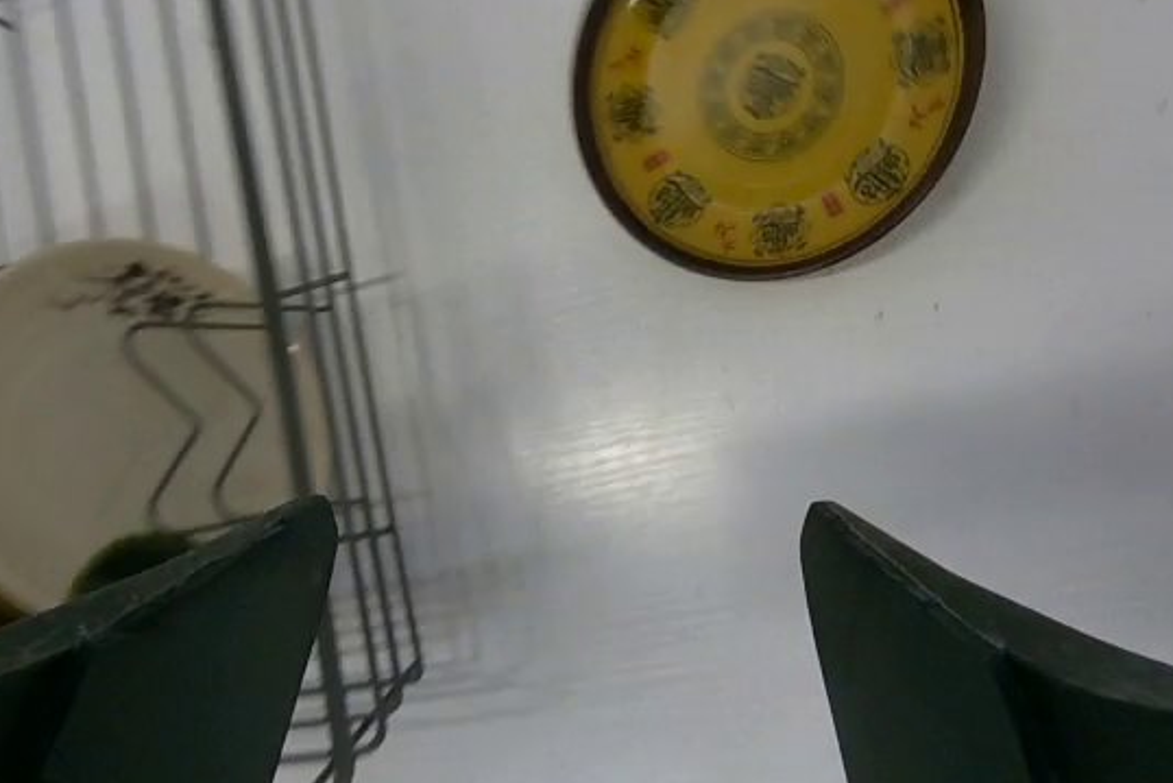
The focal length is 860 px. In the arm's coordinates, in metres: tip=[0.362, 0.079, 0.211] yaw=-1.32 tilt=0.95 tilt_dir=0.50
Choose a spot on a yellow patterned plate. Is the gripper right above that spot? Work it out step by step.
Yellow patterned plate: at (783, 44)
Where the gripper would land: (746, 476)
Offset right in the picture ≈ 0.016 m
Offset up in the picture ≈ 0.164 m
Picture right, in the arm's axes = (cos(yaw), sin(yaw)) = (cos(-1.32), sin(-1.32)) = (0.248, -0.969)
Picture up, in the arm's axes = (-sin(yaw), cos(yaw)) = (0.969, 0.248)
Move = offset right · picture right + offset up · picture up = 0.016 · (0.248, -0.969) + 0.164 · (0.969, 0.248) = (0.163, 0.025) m
New position = tip + move = (0.362, 0.079) + (0.163, 0.025) = (0.525, 0.104) m
Distance to move = √(0.163² + 0.025²) = 0.165 m
Lined up (within 0.02 m)? 0.165 ≥ 0.02, so no
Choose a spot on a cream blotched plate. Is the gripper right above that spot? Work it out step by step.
Cream blotched plate: at (46, 432)
Where the gripper would land: (746, 476)
Offset right in the picture ≈ -0.218 m
Offset up in the picture ≈ 0.016 m
Picture right, in the arm's axes = (cos(yaw), sin(yaw)) = (cos(-1.32), sin(-1.32)) = (0.248, -0.969)
Picture up, in the arm's axes = (-sin(yaw), cos(yaw)) = (0.969, 0.248)
Move = offset right · picture right + offset up · picture up = -0.218 · (0.248, -0.969) + 0.016 · (0.969, 0.248) = (-0.039, 0.215) m
New position = tip + move = (0.362, 0.079) + (-0.039, 0.215) = (0.323, 0.294) m
Distance to move = √((-0.039)² + 0.215²) = 0.219 m
Lined up (within 0.02 m)? 0.219 ≥ 0.02, so no
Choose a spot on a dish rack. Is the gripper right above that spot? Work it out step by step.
Dish rack: at (129, 83)
Where the gripper would land: (746, 476)
Offset right in the picture ≈ -0.303 m
Offset up in the picture ≈ 0.190 m
Picture right, in the arm's axes = (cos(yaw), sin(yaw)) = (cos(-1.32), sin(-1.32)) = (0.248, -0.969)
Picture up, in the arm's axes = (-sin(yaw), cos(yaw)) = (0.969, 0.248)
Move = offset right · picture right + offset up · picture up = -0.303 · (0.248, -0.969) + 0.190 · (0.969, 0.248) = (0.109, 0.341) m
New position = tip + move = (0.362, 0.079) + (0.109, 0.341) = (0.471, 0.420) m
Distance to move = √(0.109² + 0.341²) = 0.358 m
Lined up (within 0.02 m)? 0.358 ≥ 0.02, so no
